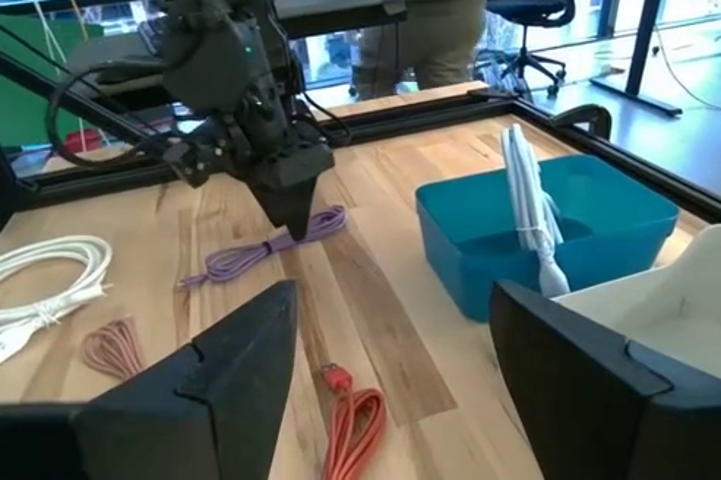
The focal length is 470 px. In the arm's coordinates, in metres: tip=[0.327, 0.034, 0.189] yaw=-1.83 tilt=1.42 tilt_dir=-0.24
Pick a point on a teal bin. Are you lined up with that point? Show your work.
Teal bin: pixel (617, 248)
Spot straight below the gripper: below the image
Gap right in the image ≈ 0.170 m
Gap up in the image ≈ 0.218 m
Image right, in the arm's axes = (cos(yaw), sin(yaw)) = (cos(-1.83), sin(-1.83)) = (-0.256, -0.967)
Image up, in the arm's axes = (-sin(yaw), cos(yaw)) = (0.967, -0.256)
Move = gap right × image right + gap up × image up = 0.170 × (-0.256, -0.967) + 0.218 × (0.967, -0.256) = (0.167, -0.220) m
Target = tip + move = (0.327, 0.034) + (0.167, -0.220) = (0.494, -0.186) m
Distance to move = √(0.167² + (-0.220)²) = 0.276 m
Lined up (within 0.02 m)? 0.276 ≥ 0.02, so no
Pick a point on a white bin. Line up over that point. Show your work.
White bin: pixel (702, 309)
Spot straight below the gripper: below the image
Gap right in the image ≈ 0.221 m
Gap up in the image ≈ 0.183 m
Image right, in the arm's axes = (cos(yaw), sin(yaw)) = (cos(-1.83), sin(-1.83)) = (-0.256, -0.967)
Image up, in the arm's axes = (-sin(yaw), cos(yaw)) = (0.967, -0.256)
Move = gap right × image right + gap up × image up = 0.221 × (-0.256, -0.967) + 0.183 × (0.967, -0.256) = (0.120, -0.261) m
Target = tip + move = (0.327, 0.034) + (0.120, -0.261) = (0.447, -0.227) m
Distance to move = √(0.120² + (-0.261)²) = 0.287 m
Lined up to begin with (within 0.02 m)? 0.287 ≥ 0.02, so no
